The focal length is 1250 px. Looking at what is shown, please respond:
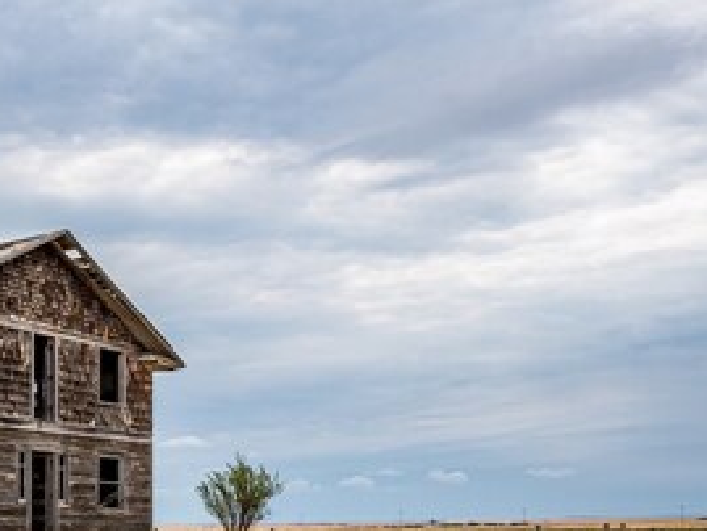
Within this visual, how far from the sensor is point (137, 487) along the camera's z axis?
35730 mm

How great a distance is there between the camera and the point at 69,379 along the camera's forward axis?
3295 centimetres

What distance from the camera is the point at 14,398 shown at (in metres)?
30.4

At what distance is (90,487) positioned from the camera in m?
33.5

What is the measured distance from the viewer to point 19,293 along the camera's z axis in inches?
1221

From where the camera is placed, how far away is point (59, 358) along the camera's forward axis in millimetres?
32614

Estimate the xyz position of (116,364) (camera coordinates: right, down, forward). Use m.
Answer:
(-6.85, 2.88, 35.60)

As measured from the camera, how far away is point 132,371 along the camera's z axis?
36.3 meters

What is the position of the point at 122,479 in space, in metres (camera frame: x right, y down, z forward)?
(-6.61, 6.17, 35.12)

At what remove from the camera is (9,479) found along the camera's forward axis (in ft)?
98.2

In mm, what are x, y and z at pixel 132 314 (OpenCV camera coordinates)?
(-6328, 1407, 35304)

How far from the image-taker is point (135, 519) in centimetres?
3539
